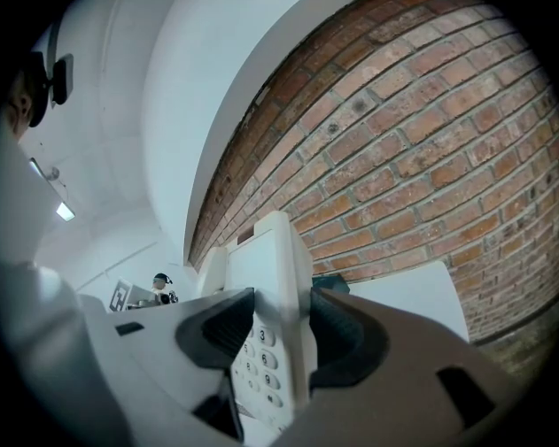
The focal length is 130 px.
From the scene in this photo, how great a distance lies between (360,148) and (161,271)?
334.2cm

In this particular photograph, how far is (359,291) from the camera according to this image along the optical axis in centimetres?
37.0

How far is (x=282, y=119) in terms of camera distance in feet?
1.120

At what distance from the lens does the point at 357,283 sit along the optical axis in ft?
1.326

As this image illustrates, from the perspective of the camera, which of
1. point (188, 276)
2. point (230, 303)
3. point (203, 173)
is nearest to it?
point (230, 303)

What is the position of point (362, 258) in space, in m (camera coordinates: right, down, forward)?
(0.260, 0.108, 0.372)

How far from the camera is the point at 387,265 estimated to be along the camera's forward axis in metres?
0.331

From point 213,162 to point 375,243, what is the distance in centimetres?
64.4

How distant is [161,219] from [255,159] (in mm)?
2132

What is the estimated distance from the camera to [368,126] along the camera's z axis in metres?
0.235

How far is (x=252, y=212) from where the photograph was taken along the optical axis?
1.929 ft

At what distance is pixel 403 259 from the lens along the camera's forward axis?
296 mm

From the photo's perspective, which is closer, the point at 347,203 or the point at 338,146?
the point at 338,146

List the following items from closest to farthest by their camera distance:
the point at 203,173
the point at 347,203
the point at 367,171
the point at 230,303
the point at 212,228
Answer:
1. the point at 230,303
2. the point at 367,171
3. the point at 347,203
4. the point at 203,173
5. the point at 212,228

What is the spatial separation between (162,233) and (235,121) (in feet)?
10.120

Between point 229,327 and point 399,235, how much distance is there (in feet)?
1.356

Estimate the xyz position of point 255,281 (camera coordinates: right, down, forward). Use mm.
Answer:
(-21, 49, 109)

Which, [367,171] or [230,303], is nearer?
[230,303]

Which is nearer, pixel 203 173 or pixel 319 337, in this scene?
pixel 319 337

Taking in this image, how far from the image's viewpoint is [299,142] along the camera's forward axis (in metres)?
0.345

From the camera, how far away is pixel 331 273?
464 millimetres

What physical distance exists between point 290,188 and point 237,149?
0.914 feet

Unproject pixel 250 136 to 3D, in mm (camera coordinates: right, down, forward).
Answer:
(-105, -312, 427)
